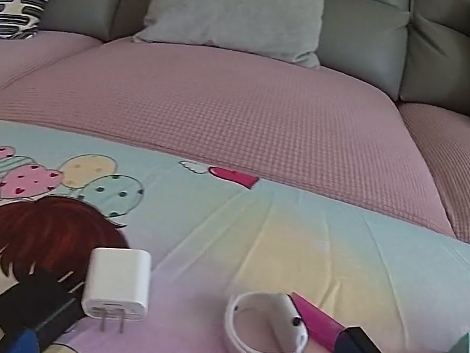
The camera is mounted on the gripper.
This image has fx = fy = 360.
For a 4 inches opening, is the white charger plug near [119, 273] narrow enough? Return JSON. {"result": true}
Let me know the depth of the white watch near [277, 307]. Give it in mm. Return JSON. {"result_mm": 218}
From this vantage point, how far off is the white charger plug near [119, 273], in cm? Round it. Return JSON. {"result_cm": 23}
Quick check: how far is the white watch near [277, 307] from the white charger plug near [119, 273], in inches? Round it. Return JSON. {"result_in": 4}
